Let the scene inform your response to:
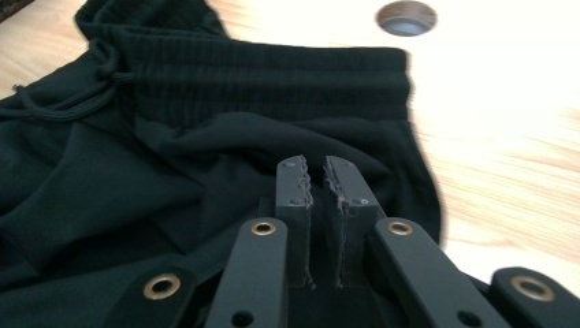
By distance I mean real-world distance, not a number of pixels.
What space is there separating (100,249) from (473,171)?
0.690 ft

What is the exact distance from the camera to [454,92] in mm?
202

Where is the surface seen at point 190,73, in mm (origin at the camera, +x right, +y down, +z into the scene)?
(-57, -52, 172)

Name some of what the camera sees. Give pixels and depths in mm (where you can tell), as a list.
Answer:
- drawstring (62,103)
- ribbed waistband (274,67): 172 mm

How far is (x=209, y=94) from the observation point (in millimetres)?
173

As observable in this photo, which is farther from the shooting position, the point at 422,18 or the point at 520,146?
the point at 422,18

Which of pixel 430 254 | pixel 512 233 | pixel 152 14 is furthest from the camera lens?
pixel 152 14

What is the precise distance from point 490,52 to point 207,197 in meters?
0.223

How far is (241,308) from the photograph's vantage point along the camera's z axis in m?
0.049

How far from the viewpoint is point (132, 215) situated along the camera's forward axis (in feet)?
0.498

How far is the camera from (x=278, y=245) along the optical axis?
0.215 feet

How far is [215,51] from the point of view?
170mm

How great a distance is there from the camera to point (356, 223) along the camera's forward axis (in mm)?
77

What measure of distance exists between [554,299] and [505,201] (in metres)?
0.129

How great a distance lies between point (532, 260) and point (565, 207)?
0.121ft

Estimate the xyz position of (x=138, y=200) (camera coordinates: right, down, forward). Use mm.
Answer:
(-79, 19, 156)

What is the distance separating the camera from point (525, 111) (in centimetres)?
18.7
